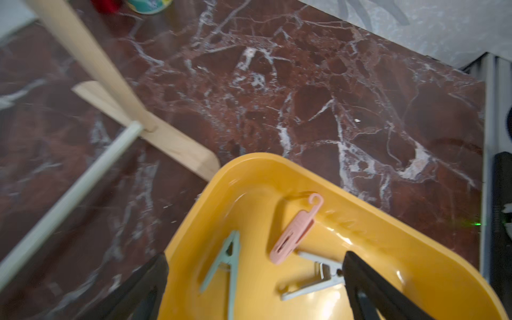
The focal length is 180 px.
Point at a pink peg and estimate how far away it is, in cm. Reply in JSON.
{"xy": [296, 230], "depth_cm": 17.6}
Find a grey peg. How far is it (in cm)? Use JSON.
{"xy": [316, 288], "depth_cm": 17.2}
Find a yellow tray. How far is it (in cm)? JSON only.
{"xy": [416, 277], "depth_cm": 17.9}
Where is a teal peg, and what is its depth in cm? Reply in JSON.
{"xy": [233, 271], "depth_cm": 17.9}
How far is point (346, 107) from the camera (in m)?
0.27
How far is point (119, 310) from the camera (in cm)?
6.3
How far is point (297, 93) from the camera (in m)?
0.28
